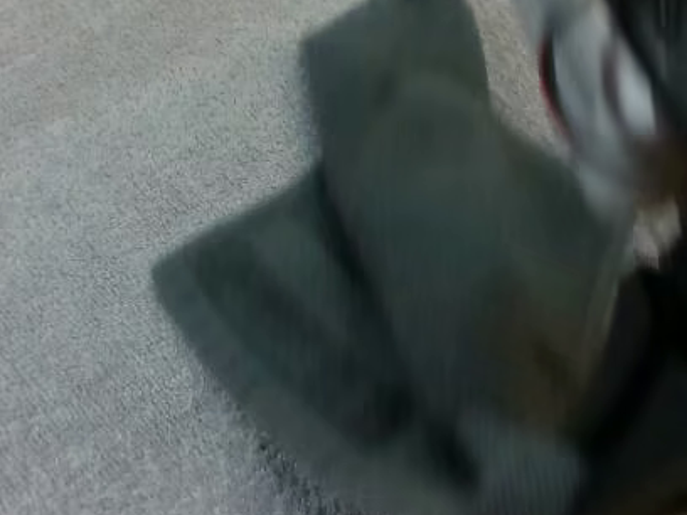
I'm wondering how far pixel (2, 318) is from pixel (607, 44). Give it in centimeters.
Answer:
27.2
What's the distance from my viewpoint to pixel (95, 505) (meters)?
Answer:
0.351
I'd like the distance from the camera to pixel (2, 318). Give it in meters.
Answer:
0.385
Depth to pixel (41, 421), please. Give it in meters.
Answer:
0.365
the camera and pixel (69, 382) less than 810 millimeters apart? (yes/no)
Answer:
Yes.
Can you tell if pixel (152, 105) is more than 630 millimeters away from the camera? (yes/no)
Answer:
No.
